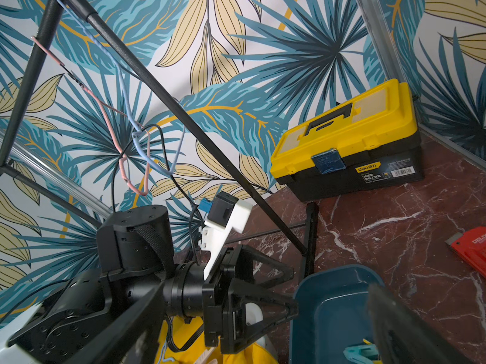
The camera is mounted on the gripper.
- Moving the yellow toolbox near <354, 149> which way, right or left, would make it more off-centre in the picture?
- right
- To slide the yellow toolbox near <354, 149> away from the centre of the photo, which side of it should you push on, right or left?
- left
